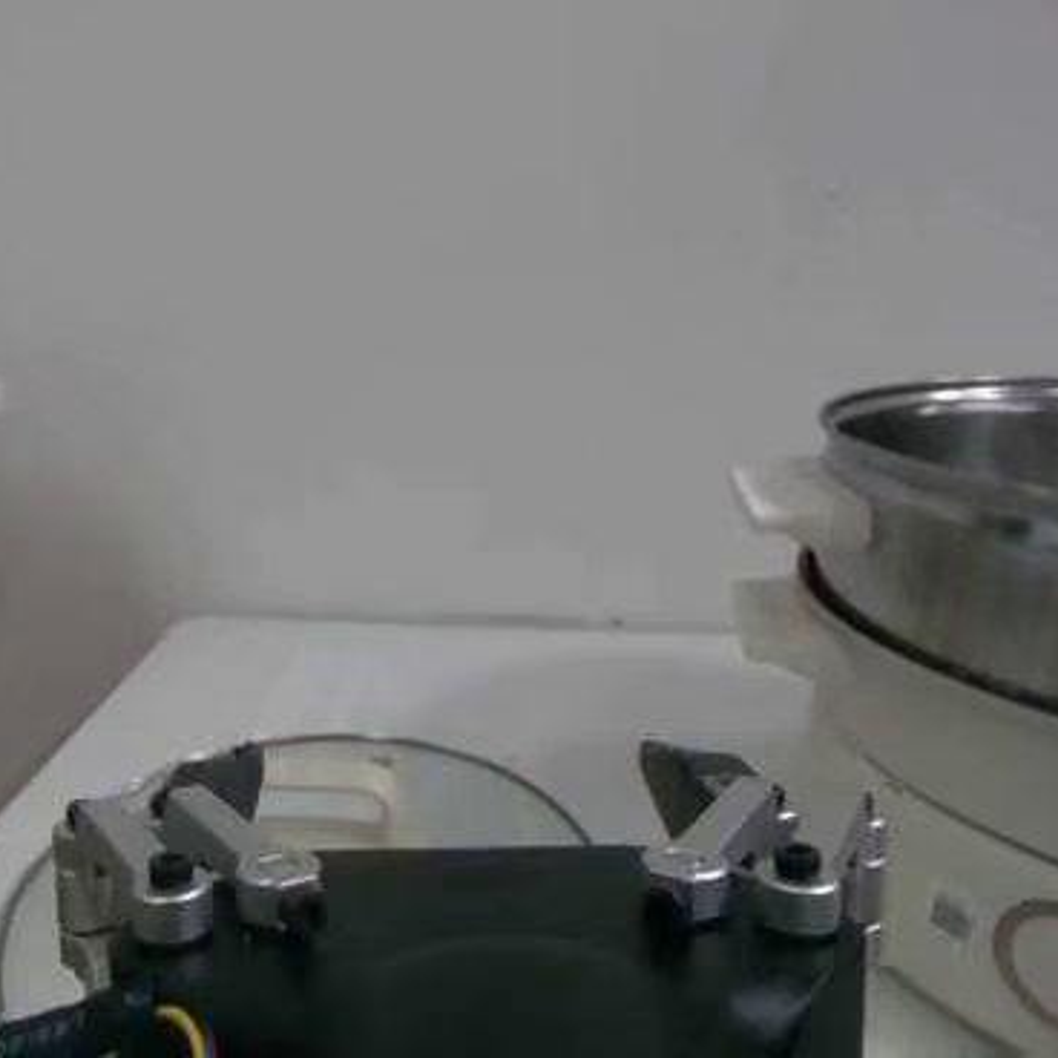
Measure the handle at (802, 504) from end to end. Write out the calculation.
Real span ≈ 4.6 cm
Edges: (743, 504), (866, 504)
Apparent span = 866 - 743 = 123 px
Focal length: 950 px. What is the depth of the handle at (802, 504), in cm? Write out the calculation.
Distance = focal length · real span / apparent span = 950 · 4.6 / 123 = 35.5 cm
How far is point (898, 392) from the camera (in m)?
0.480
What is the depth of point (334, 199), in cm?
68.0
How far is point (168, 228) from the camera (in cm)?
70.3
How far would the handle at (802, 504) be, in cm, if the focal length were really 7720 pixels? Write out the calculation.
Distance = focal length · real span / apparent span = 7720 · 4.6 / 123 = 288.7 cm
